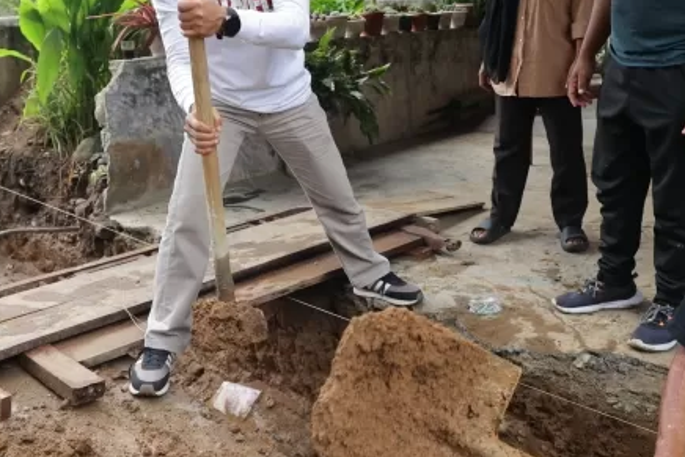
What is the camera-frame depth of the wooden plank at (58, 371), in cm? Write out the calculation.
Opposite edges: (25, 352), (98, 398)
Real size across the line of sight ≈ 30.3 cm
Size in the image = √((98 - 25)² + (398 - 352)²) = 86 px
Focal length ≈ 830 px
Depth = focal length · real size / size in the image = 830 · 30.3 / 86 = 292.4 cm
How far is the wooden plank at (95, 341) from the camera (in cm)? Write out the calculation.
Opposite edges: (58, 348), (145, 318)
Real size across the line of sight ≈ 35.3 cm
Size in the image = √((145 - 58)² + (348 - 318)²) = 92 px
Depth = focal length · real size / size in the image = 830 · 35.3 / 92 = 318.5 cm
